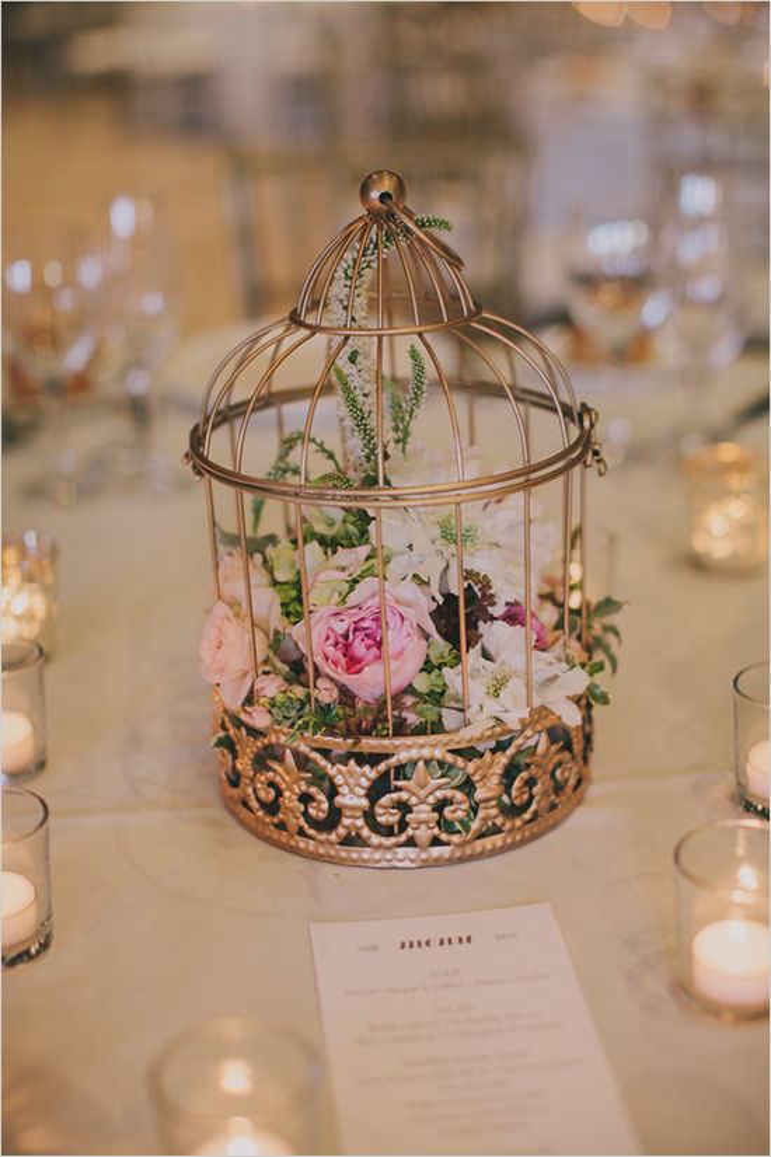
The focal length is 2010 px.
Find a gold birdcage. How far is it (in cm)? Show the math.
Position in the image: (380, 525)
Opposite edges: (380, 171), (408, 861)
Apparent size = sqrt((408 - 380)**2 + (861 - 171)**2) = 691 px
Physical size ~ 30.3 cm
Distance from the camera = focal length * physical size / apparent size = 2010 * 30.3 / 691 = 88.1 cm
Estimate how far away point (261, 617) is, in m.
0.897
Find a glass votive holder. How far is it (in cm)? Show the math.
Position in the image: (236, 1090)
Opposite edges: (150, 1088), (317, 1090)
Apparent size = sqrt((317 - 150)**2 + (1090 - 1088)**2) = 167 px
Physical size ~ 5.8 cm
Distance from the camera = focal length * physical size / apparent size = 2010 * 5.8 / 167 = 69.8 cm
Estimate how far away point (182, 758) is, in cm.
98.1
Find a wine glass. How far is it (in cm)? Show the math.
Position in the image: (139, 331)
Opposite edges: (131, 194), (142, 485)
Apparent size = sqrt((142 - 131)**2 + (485 - 194)**2) = 291 px
Physical size ~ 19.4 cm
Distance from the camera = focal length * physical size / apparent size = 2010 * 19.4 / 291 = 134.0 cm
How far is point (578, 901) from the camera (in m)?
0.853
